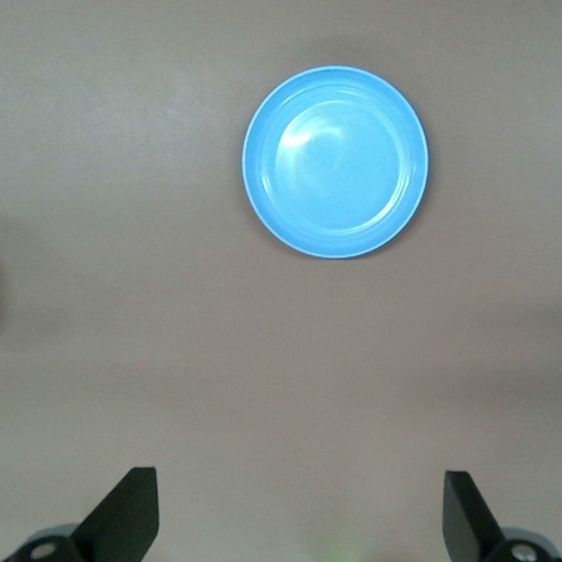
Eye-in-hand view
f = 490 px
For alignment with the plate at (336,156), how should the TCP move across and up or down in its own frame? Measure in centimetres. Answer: 1.3 to the right and 17.7 up
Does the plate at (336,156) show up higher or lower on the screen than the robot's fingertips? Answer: higher
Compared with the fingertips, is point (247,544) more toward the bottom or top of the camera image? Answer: bottom
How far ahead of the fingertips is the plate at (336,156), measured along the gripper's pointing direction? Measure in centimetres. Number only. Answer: 39.3
